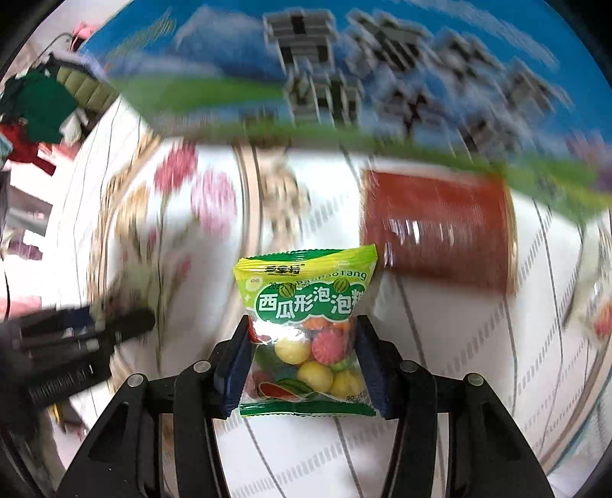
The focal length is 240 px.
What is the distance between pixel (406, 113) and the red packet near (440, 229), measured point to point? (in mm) 61 millimetres
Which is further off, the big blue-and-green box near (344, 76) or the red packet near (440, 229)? The red packet
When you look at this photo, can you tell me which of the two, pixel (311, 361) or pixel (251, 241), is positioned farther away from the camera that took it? Pixel (251, 241)
